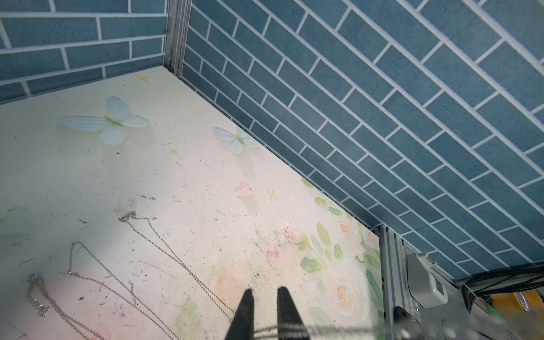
Q: How far is the aluminium frame post at pixel (391,279) from me, looking through this camera? Answer in centimetres. Round it.
A: 45 cm.
Q: How far is point (37,19) from me, looking through this camera? Answer in centimetres. Round it.
A: 26 cm.
Q: How far is point (352,289) from me, looking through this camera? Answer in centimetres. Round it.
A: 38 cm.
Q: How far is point (132,145) from me, looking through this camera? Answer in centimetres. Round it.
A: 32 cm.
